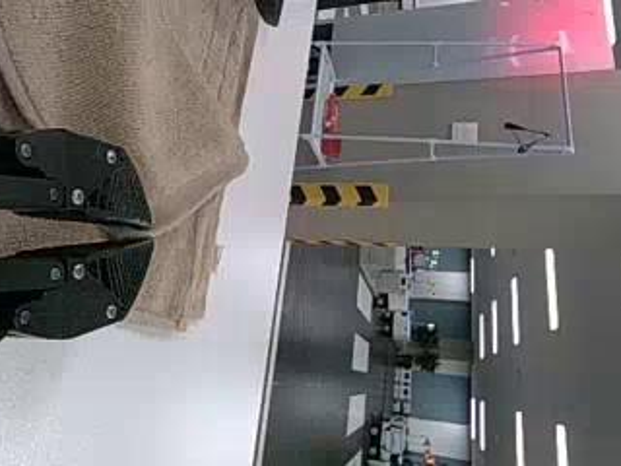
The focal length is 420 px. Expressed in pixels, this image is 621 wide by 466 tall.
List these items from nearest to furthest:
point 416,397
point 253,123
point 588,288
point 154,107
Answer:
1. point 154,107
2. point 253,123
3. point 588,288
4. point 416,397

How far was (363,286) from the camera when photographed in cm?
720.1

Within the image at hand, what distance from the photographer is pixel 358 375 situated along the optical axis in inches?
274.42

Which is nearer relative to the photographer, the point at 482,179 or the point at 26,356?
the point at 26,356

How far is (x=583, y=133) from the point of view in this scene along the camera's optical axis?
199.1cm

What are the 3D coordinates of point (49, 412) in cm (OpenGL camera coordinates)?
(-14.0, -9.6, -21.9)

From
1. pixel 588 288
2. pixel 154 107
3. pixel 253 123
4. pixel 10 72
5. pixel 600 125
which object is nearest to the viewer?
pixel 10 72

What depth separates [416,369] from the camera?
573.07 inches

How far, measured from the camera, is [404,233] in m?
2.60

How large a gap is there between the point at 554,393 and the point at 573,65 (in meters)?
5.00

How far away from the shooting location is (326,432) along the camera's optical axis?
188.88 inches

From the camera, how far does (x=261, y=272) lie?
49.5 centimetres

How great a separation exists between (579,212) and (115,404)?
7.572 feet

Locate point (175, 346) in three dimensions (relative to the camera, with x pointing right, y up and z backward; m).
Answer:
(-0.108, -0.091, -0.332)

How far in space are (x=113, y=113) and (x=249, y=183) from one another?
0.734 feet

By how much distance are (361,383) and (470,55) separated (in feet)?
20.34

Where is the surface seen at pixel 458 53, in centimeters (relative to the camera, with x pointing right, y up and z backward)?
(77.9, 94.6, -223.4)

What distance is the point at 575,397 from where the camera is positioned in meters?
4.96

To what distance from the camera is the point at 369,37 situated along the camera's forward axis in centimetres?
246.7

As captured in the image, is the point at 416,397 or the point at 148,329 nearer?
the point at 148,329

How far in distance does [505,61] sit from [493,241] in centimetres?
102.2

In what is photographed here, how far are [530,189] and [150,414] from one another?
6.704ft

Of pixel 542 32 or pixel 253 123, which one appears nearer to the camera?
pixel 253 123
